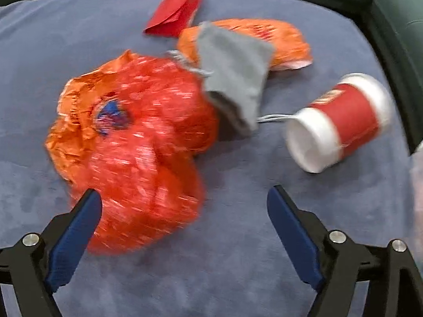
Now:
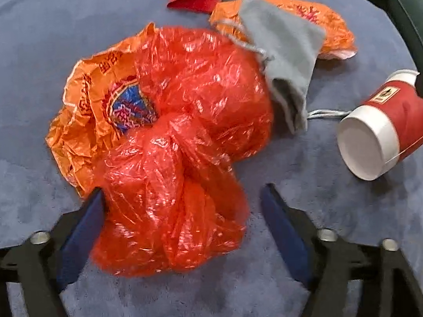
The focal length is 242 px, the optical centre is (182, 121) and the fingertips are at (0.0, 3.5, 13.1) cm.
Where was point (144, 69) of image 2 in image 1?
[122, 86]
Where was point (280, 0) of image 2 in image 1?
[238, 22]
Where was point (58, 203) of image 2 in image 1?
[54, 195]
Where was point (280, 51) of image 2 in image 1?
[231, 67]
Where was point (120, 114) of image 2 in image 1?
[102, 122]
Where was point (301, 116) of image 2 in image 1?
[244, 120]
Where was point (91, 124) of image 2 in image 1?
[79, 130]
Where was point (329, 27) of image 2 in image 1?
[283, 41]
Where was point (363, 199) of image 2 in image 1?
[315, 191]
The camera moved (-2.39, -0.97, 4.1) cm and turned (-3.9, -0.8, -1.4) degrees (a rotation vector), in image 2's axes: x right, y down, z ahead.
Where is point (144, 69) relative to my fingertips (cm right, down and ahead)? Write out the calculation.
Match in image 1: (122, 86)
Lens distortion: too large to triangulate
Estimated depth ~ 14.2 cm
Right of the camera ~ -2.3 cm
Down from the camera ~ -3.2 cm
From the fingertips = (right, down, depth) - fingertips = (-2.3, -3.2, 14.2) - (0.0, 3.5, 13.1) = (-2.3, -6.7, 1.1) cm
Would closing now pinch that exact spot? no
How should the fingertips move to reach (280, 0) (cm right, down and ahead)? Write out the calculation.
Match in image 1: (238, 22)
Lens distortion: too large to triangulate
Estimated depth ~ 19.5 cm
Right of the camera ~ 9.2 cm
Down from the camera ~ -11.5 cm
From the fingertips = (right, down, depth) - fingertips = (9.2, -11.5, 19.5) - (0.0, 3.5, 13.1) = (9.2, -15.0, 6.4) cm
Would closing now pinch that exact spot? no
